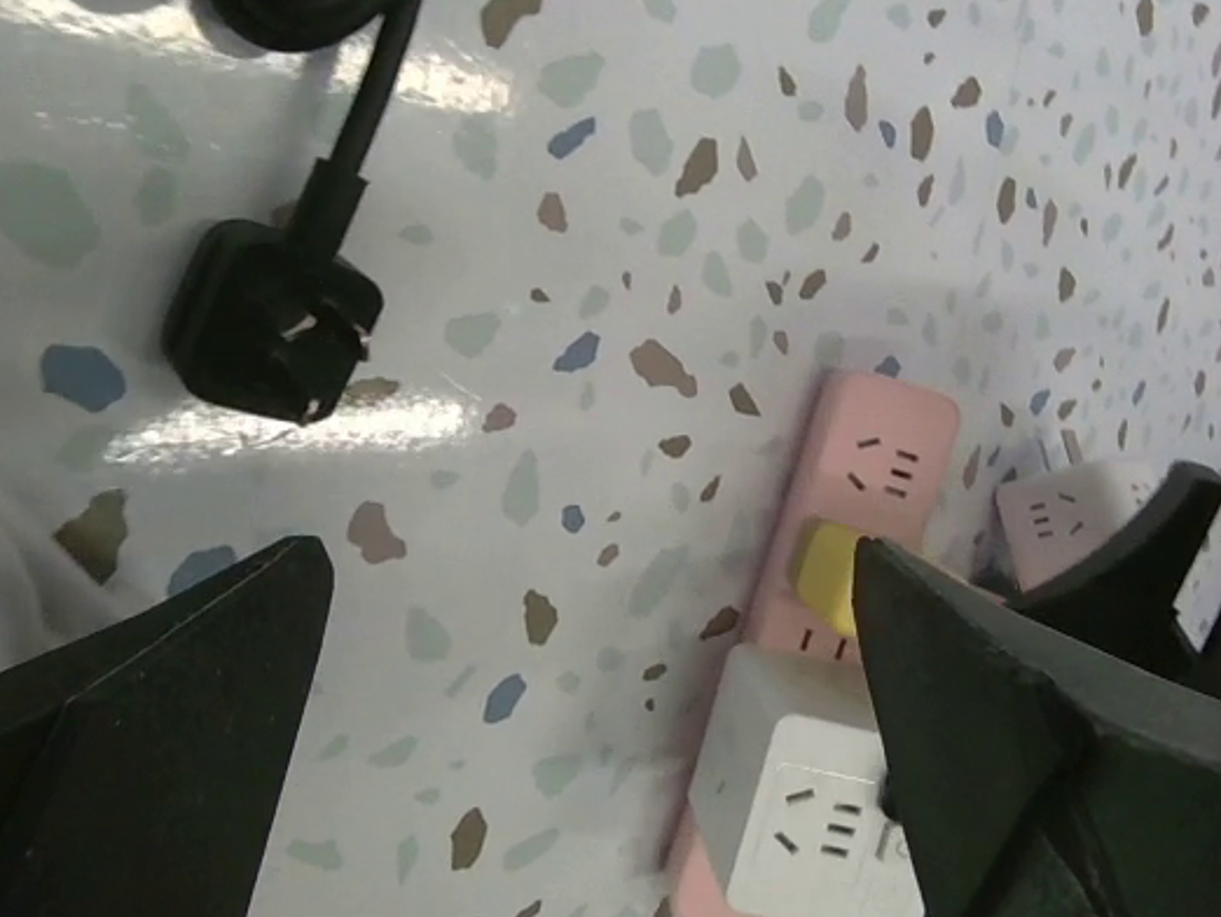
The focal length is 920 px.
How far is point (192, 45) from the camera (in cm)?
17.5
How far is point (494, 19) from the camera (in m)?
0.214
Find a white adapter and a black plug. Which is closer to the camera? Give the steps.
White adapter: pixel (805, 850), depth ≈ 25.5 cm
Black plug: pixel (272, 316), depth ≈ 17.4 cm
Depths: 17.4 < 25.5
Closer to the camera: black plug
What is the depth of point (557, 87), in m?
0.229
